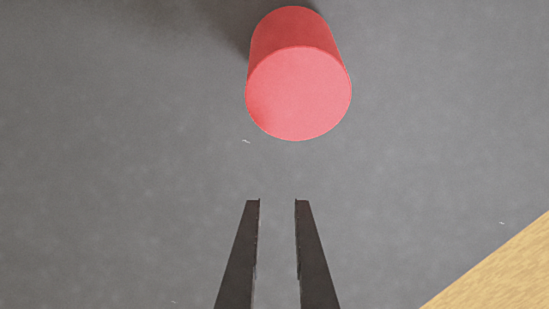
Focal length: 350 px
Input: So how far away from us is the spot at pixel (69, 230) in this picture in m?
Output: 0.276 metres
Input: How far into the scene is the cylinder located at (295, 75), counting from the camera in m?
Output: 0.137 metres
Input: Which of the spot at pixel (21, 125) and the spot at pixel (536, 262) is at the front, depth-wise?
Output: the spot at pixel (21, 125)
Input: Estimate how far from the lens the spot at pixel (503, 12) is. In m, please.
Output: 0.174 metres
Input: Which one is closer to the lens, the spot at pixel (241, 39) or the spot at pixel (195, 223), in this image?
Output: the spot at pixel (241, 39)
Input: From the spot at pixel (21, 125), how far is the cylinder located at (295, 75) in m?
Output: 0.182 metres
